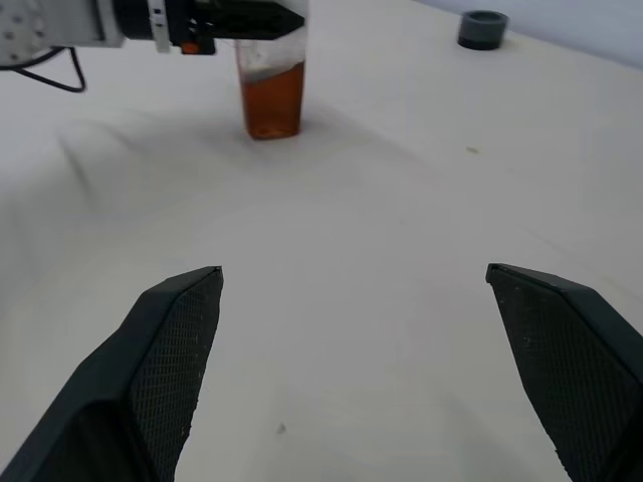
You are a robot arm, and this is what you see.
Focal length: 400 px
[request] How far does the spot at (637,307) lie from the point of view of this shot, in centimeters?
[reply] 23.3cm
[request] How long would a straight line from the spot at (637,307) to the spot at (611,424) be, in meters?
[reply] 0.226m
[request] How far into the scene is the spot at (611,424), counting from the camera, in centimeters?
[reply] 6.1cm
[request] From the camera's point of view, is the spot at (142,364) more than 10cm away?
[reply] nope
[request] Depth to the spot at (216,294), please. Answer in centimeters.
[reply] 9.8cm
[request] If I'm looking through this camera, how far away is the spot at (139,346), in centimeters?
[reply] 6.3cm
